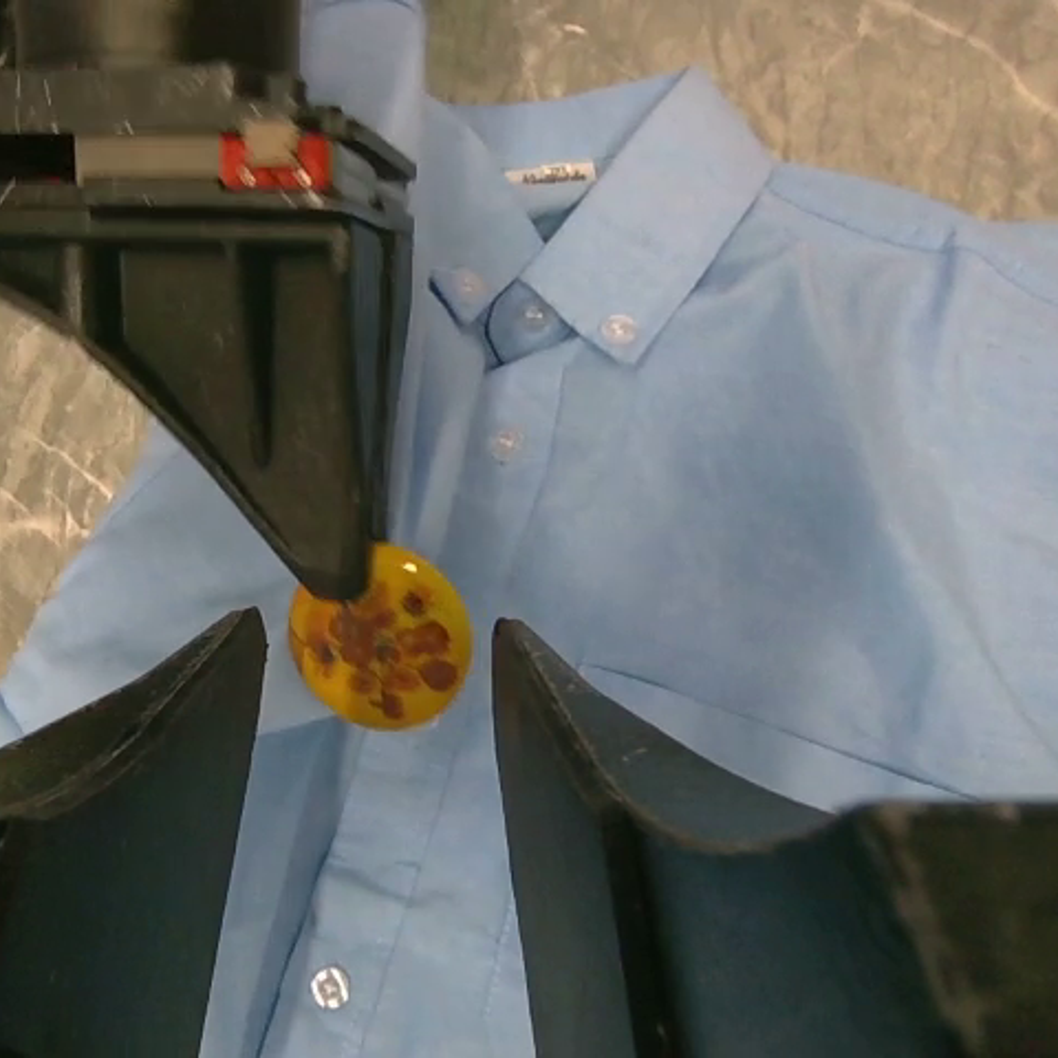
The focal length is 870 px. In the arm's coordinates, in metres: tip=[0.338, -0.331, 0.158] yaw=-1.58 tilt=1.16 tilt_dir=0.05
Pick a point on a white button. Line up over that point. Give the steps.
White button: at (331, 981)
Going straight down, the gripper lands at: (415, 670)
Error right in the picture ≈ -0.039 m
Error up in the picture ≈ -0.083 m
Picture right, in the arm's axes = (cos(yaw), sin(yaw)) = (cos(-1.58), sin(-1.58)) = (-0.009, -1.000)
Picture up, in the arm's axes = (-sin(yaw), cos(yaw)) = (1.000, -0.009)
Move = error right * picture right + error up * picture up = -0.039 * (-0.009, -1.000) + (-0.083) * (1.000, -0.009) = (-0.083, 0.040) m
Goal = tip + move = (0.338, -0.331) + (-0.083, 0.040) = (0.255, -0.291) m
Length of the move = sqrt((-0.083)^2 + 0.040^2) = 0.092 m
Lined up before moving (within 0.02 m)? 0.092 >= 0.02, so no
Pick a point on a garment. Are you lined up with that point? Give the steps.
Garment: at (757, 428)
Going straight down, the gripper lands at: (415, 670)
Error right in the picture ≈ 0.093 m
Error up in the picture ≈ 0.079 m
Picture right, in the arm's axes = (cos(yaw), sin(yaw)) = (cos(-1.58), sin(-1.58)) = (-0.009, -1.000)
Picture up, in the arm's axes = (-sin(yaw), cos(yaw)) = (1.000, -0.009)
Move = error right * picture right + error up * picture up = 0.093 * (-0.009, -1.000) + 0.079 * (1.000, -0.009) = (0.078, -0.094) m
Goal = tip + move = (0.338, -0.331) + (0.078, -0.094) = (0.416, -0.425) m
Length of the move = sqrt(0.078^2 + (-0.094)^2) = 0.122 m
Lined up (within 0.02 m)? 0.122 >= 0.02, so no
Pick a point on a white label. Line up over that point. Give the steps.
White label: at (567, 170)
Going straight down, the gripper lands at: (415, 670)
Error right in the picture ≈ 0.041 m
Error up in the picture ≈ 0.177 m
Picture right, in the arm's axes = (cos(yaw), sin(yaw)) = (cos(-1.58), sin(-1.58)) = (-0.009, -1.000)
Picture up, in the arm's axes = (-sin(yaw), cos(yaw)) = (1.000, -0.009)
Move = error right * picture right + error up * picture up = 0.041 * (-0.009, -1.000) + 0.177 * (1.000, -0.009) = (0.177, -0.043) m
Goal = tip + move = (0.338, -0.331) + (0.177, -0.043) = (0.515, -0.374) m
Length of the move = sqrt(0.177^2 + (-0.043)^2) = 0.182 m
Lined up before moving (within 0.02 m)? 0.182 >= 0.02, so no
